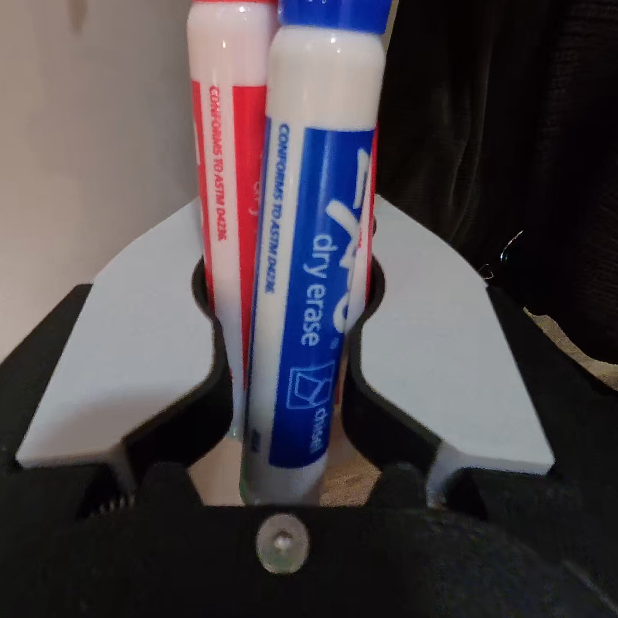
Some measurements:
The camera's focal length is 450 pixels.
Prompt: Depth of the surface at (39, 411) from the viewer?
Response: It's about 70mm away.

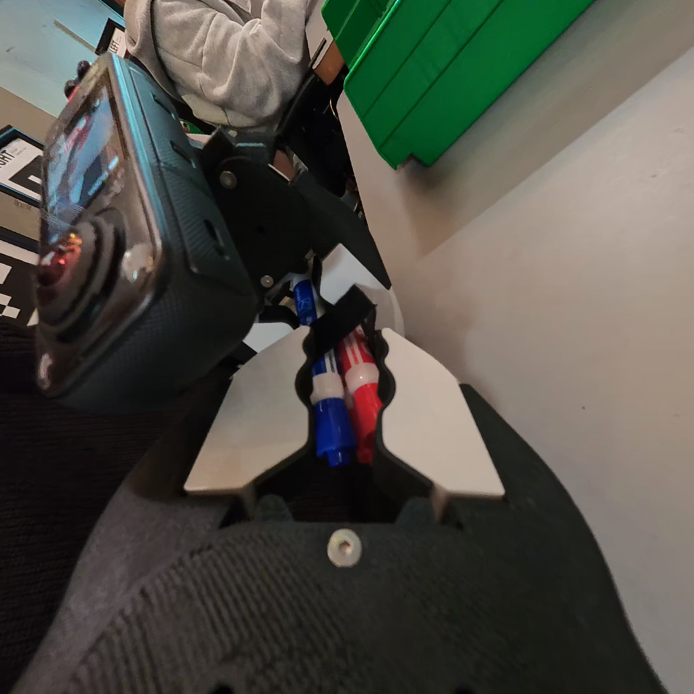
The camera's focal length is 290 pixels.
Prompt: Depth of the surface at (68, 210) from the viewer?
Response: It's about 70mm away.

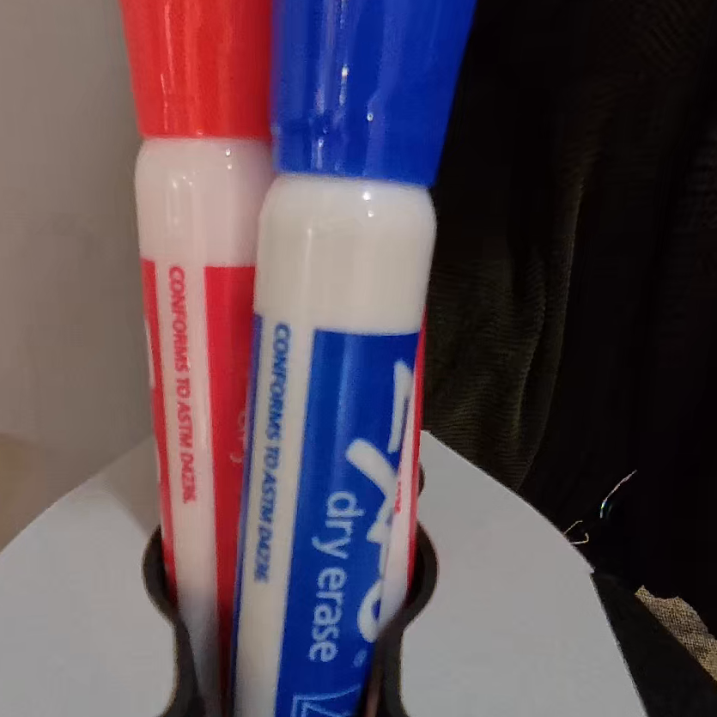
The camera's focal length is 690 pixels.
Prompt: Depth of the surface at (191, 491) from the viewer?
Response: It's about 82mm away.

